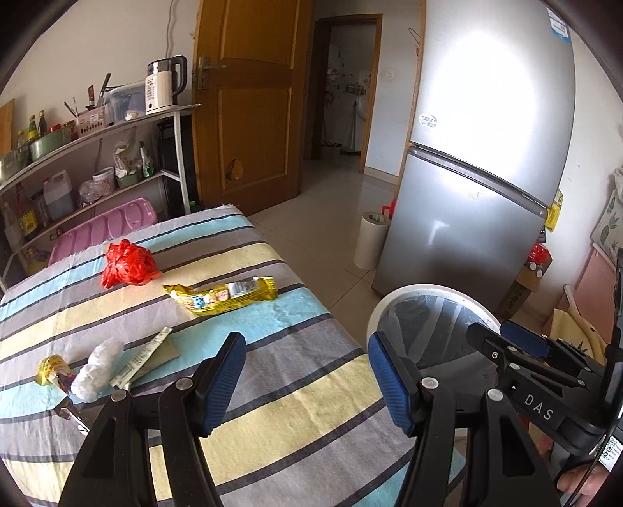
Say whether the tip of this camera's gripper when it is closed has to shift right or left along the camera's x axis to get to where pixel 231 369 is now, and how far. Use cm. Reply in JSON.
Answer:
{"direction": "left", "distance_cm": 3.3}

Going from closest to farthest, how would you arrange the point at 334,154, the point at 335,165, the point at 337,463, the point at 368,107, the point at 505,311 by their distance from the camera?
the point at 337,463 < the point at 505,311 < the point at 368,107 < the point at 335,165 < the point at 334,154

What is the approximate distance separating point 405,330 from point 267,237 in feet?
3.299

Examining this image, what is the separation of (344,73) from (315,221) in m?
2.733

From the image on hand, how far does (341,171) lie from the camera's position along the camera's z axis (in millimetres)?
2397

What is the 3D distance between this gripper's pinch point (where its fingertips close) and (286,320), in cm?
9.9

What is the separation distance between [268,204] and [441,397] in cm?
156.2

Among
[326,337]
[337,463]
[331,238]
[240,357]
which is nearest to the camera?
[240,357]

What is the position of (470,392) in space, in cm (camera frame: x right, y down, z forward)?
(26.2, 19.3, 28.6)

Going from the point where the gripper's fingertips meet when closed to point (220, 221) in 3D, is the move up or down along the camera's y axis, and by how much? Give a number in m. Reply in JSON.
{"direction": "up", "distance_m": 0.119}

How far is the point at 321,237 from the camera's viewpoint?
1.300 meters

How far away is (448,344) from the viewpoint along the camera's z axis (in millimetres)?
366

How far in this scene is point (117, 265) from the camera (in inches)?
8.44

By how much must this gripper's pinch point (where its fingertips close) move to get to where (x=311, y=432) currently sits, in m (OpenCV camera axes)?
(0.002, 0.081, 0.016)

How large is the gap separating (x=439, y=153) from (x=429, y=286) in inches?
18.03

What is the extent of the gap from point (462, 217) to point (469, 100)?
0.345 metres

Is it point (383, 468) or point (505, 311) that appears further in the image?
point (505, 311)

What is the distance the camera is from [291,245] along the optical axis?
4.018 feet

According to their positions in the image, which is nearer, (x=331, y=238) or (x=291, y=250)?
(x=291, y=250)

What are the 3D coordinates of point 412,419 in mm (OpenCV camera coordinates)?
(33, 46, 60)

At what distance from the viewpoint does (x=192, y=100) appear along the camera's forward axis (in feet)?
2.585

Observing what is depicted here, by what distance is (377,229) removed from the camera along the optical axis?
961 millimetres

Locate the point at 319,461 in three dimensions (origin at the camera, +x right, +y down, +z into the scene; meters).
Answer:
(0.008, 0.131, 0.129)

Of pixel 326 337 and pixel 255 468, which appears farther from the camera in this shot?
pixel 326 337

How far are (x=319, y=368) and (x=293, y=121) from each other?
1.535 metres

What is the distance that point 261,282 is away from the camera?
23.5cm

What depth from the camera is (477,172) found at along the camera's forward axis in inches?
19.32
